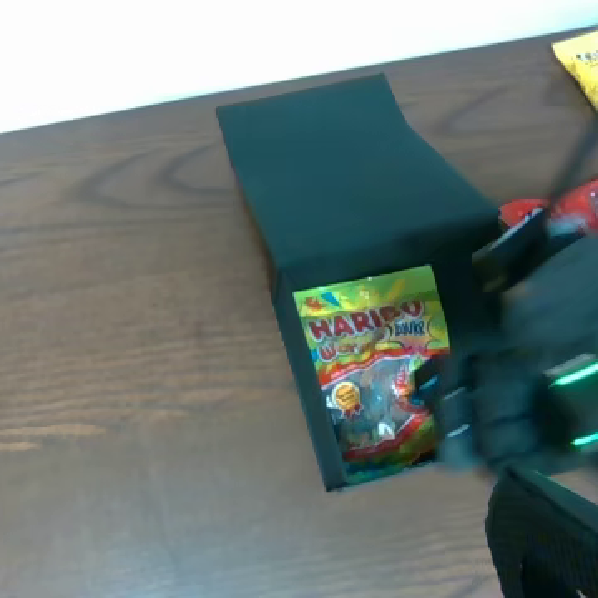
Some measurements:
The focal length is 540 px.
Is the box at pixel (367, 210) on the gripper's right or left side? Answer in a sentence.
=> Relative to the gripper, the box at pixel (367, 210) is on the right.
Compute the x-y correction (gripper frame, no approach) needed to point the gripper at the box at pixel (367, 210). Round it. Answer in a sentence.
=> The sideways and vertical offset from the gripper's axis to the box at pixel (367, 210) is 12 cm right and 7 cm down.
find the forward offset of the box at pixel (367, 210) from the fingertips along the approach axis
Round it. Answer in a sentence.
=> Ignoring sideways offset, the box at pixel (367, 210) is ahead of the fingertips along the gripper's pointing direction by 40 cm.
